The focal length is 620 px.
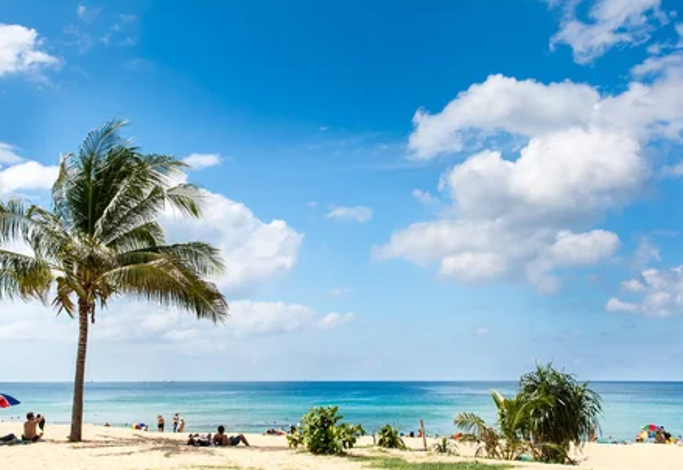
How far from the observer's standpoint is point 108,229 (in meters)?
18.2

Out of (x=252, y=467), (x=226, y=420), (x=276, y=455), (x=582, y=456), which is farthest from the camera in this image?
(x=226, y=420)

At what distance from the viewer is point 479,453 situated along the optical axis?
1901cm

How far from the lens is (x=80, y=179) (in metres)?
18.6

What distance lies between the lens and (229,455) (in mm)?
16380

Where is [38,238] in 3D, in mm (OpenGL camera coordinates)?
(-8795, -108, -17765)

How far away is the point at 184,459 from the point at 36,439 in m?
5.64

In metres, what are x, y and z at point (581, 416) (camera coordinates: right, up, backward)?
(6.62, -5.01, -17.45)

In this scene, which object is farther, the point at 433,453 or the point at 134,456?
the point at 433,453

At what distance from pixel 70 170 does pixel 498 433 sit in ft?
48.9

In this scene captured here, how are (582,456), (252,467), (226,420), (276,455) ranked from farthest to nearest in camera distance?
1. (226,420)
2. (582,456)
3. (276,455)
4. (252,467)

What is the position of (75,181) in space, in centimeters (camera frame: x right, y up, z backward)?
(-810, 164, -1859)

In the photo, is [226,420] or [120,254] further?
[226,420]

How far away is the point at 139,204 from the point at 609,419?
6086 centimetres

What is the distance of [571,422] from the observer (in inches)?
682

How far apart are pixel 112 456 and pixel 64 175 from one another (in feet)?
28.5

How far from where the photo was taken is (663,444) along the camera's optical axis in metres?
36.5

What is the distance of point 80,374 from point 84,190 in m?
5.43

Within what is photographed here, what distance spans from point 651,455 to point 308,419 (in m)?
20.6

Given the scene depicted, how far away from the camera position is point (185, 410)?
262 ft

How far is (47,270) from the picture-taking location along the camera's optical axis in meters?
17.4

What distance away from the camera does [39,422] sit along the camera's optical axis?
21.5 metres

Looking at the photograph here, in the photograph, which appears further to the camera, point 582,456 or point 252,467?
point 582,456
